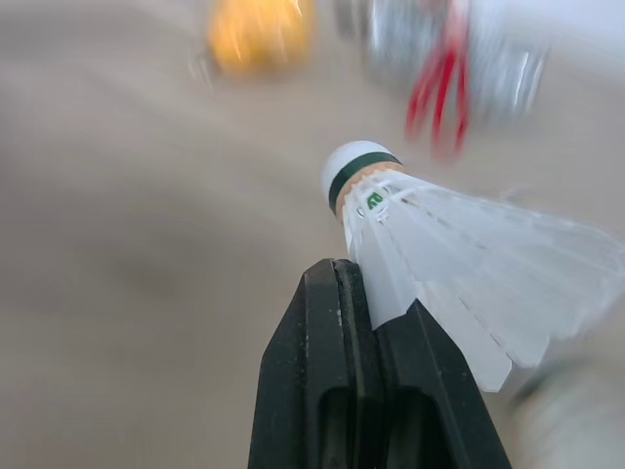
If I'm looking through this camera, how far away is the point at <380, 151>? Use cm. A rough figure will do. 12 cm.
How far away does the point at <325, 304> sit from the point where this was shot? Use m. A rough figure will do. 0.07 m.
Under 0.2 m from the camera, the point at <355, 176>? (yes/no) Yes.
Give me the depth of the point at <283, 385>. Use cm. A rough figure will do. 6 cm.
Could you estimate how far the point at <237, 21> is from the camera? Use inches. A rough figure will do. 11 in.
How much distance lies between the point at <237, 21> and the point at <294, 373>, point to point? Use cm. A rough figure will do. 28 cm.
